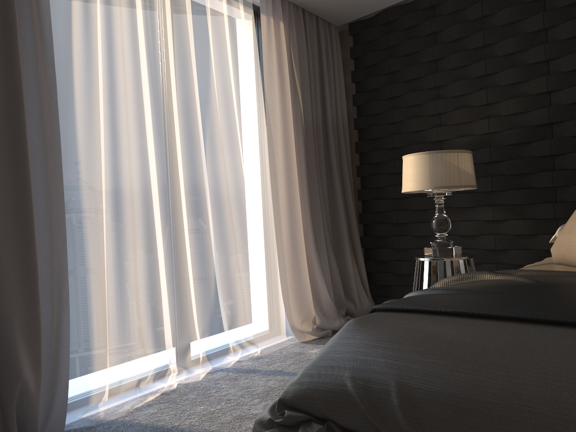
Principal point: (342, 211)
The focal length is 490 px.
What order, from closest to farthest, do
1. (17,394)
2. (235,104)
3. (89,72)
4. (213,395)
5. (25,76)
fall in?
(17,394), (25,76), (89,72), (213,395), (235,104)

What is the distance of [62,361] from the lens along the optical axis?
212 centimetres

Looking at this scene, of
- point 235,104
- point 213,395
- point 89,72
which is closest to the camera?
point 89,72

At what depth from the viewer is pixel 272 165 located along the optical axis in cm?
346

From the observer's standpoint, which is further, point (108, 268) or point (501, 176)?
point (501, 176)

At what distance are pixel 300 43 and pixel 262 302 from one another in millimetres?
1967

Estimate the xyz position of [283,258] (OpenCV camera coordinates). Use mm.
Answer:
(-417, 337, 3518)

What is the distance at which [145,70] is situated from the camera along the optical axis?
2.60 m

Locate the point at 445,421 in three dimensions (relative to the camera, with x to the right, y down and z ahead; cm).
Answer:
(24, 49, 115)

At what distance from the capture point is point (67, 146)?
7.50 feet

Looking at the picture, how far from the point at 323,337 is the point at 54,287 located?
1976mm

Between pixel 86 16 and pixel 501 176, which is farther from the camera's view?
pixel 501 176

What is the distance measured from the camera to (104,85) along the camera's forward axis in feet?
8.19

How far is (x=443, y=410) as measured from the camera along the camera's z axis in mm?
1158

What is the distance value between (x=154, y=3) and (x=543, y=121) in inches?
94.3

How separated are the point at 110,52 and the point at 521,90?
8.06 feet

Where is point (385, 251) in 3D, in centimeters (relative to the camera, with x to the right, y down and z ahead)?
(34, 32, 399)

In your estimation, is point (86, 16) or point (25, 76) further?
point (86, 16)

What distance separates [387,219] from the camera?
399 cm

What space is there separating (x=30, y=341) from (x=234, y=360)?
1321 millimetres

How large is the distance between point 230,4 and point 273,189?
1245 mm

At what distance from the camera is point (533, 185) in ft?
10.5

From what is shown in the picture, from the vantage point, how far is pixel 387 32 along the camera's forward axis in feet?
13.0
